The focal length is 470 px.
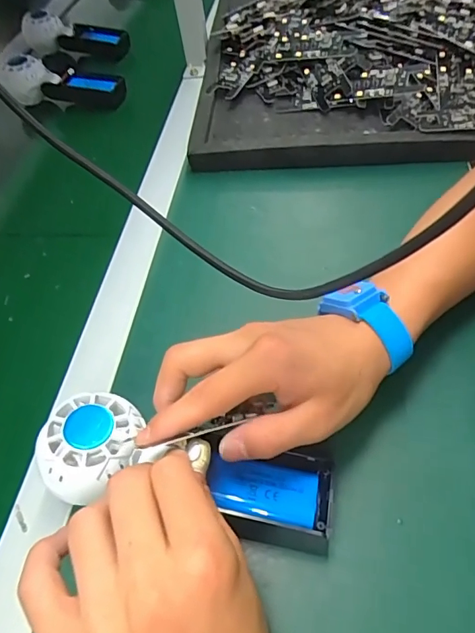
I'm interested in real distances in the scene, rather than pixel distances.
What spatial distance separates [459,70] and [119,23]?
80.1cm

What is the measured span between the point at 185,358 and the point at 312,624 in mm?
157

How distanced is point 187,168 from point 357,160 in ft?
0.582

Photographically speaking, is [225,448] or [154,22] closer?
[225,448]

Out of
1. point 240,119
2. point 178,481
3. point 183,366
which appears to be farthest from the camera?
point 240,119

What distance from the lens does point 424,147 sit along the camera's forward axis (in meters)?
0.453

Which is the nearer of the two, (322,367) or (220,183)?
(322,367)

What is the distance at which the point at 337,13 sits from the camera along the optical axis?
1.792 feet

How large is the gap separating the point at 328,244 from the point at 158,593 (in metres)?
0.306

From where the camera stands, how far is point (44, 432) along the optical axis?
0.883 feet

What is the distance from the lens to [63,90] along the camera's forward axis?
0.599 m

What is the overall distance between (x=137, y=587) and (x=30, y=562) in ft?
0.182

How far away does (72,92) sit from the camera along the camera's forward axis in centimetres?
59.5

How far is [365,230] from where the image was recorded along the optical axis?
1.342 feet

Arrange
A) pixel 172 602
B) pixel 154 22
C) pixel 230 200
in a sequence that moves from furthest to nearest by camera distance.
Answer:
1. pixel 154 22
2. pixel 230 200
3. pixel 172 602

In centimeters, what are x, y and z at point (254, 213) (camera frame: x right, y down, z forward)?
(1.6, -10.1, 44.8)

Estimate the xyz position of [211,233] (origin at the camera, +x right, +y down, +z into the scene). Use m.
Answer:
(-0.024, -0.080, 0.441)

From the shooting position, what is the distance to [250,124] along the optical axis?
0.520 metres

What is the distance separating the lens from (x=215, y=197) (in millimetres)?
475

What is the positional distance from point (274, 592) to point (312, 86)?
495 mm

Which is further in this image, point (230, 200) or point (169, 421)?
point (230, 200)

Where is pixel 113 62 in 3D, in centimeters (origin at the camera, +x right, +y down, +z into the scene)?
(-19.2, -39.4, 70.3)

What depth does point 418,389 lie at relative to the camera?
32.6cm
